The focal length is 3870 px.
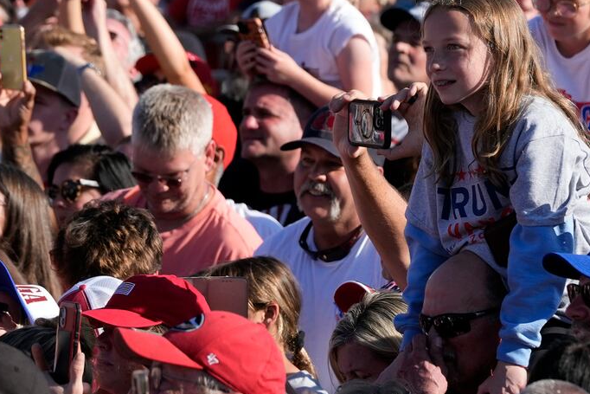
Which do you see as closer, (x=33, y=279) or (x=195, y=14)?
(x=33, y=279)

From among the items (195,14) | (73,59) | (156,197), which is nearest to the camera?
(156,197)

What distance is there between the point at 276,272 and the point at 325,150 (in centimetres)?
144

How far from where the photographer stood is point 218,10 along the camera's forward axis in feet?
68.4

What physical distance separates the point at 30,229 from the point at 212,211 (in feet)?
2.10

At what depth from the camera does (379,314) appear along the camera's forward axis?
9.91m

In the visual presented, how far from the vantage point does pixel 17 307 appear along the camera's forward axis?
10818mm

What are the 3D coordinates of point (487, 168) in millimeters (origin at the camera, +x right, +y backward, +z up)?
(460, -9238, 68)

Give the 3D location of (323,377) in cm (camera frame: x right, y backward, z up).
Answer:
(8, -1143, -53)

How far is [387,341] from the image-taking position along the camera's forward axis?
9.75m

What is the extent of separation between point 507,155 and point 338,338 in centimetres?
103

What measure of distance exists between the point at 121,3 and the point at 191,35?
0.42 meters

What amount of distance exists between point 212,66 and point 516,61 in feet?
35.7

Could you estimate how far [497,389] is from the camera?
8.70 m

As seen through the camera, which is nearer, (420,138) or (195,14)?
(420,138)

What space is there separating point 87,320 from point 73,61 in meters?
6.11

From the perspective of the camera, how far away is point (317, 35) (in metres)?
14.7

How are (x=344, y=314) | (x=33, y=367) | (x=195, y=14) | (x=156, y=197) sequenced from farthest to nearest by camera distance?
(x=195, y=14)
(x=156, y=197)
(x=344, y=314)
(x=33, y=367)

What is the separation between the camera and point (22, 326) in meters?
10.4

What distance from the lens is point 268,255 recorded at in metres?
12.2

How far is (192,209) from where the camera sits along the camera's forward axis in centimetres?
1262

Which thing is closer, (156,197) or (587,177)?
(587,177)

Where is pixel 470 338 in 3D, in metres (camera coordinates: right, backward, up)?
(0.41, -9.17, -0.33)
